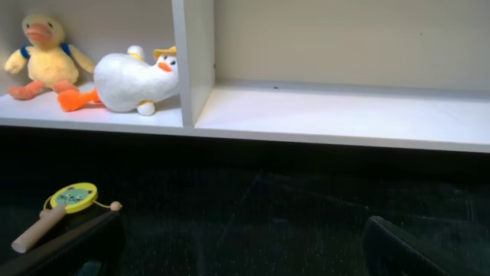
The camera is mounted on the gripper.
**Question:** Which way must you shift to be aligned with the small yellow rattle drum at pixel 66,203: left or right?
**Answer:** Left.

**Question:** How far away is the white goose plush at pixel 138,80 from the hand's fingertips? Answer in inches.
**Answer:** Approx. 10.7 in.

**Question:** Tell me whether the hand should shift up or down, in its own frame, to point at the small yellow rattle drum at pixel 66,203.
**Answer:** Down.

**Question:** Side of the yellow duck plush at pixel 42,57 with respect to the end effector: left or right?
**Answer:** Left.

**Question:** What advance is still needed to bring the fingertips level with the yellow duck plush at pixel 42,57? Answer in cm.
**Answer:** Approx. 31.4 cm.

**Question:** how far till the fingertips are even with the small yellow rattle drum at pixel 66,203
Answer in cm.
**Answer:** Approx. 14.8 cm.

